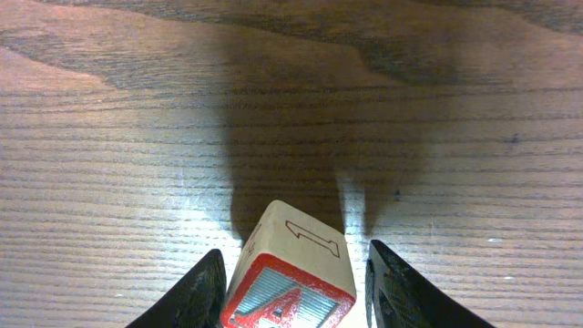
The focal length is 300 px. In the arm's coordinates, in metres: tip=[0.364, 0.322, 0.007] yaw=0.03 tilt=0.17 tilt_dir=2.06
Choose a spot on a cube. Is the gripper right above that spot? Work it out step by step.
Cube: at (292, 290)
Where the gripper would land: (288, 271)
Gap right in the image ~ 0.002 m
Gap up in the image ~ 0.003 m
Image right, in the arm's axes = (cos(yaw), sin(yaw)) = (cos(0.03), sin(0.03)) = (1.000, 0.030)
Image up, in the arm's axes = (-sin(yaw), cos(yaw)) = (-0.030, 1.000)
Move = gap right * image right + gap up * image up = 0.002 * (1.000, 0.030) + 0.003 * (-0.030, 1.000) = (0.002, 0.003) m
Target = tip + move = (0.364, 0.322) + (0.002, 0.003) = (0.366, 0.325) m
Distance to move = sqrt(0.002**2 + 0.003**2) = 0.004 m
Lined up (within 0.02 m)? 0.004 < 0.02, so yes
